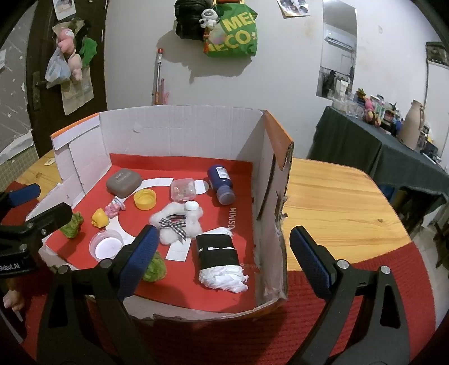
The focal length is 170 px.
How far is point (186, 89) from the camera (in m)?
1.14
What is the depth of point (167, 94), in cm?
117.3
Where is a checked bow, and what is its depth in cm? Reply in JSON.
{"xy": [176, 220], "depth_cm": 17.6}
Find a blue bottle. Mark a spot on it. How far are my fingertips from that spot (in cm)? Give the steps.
Where the fingertips would meet: pixel (224, 226), depth ≈ 12.9 cm
Blue bottle: pixel (221, 184), depth ≈ 21.9 cm
Forward = object depth - fingertip depth = 21.9 - 12.9 = 9.0 cm
Right of the fingertips ≈ -0.3 cm
Down from the fingertips ≈ -3.0 cm
Distance = √(forward² + right² + down²) = √(9.0² + (-0.3)² + (-3.0)²) = 9.5 cm
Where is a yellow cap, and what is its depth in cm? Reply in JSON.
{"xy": [144, 198], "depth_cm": 20.9}
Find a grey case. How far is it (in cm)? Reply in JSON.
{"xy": [123, 182], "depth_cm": 22.3}
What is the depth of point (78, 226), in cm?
15.4
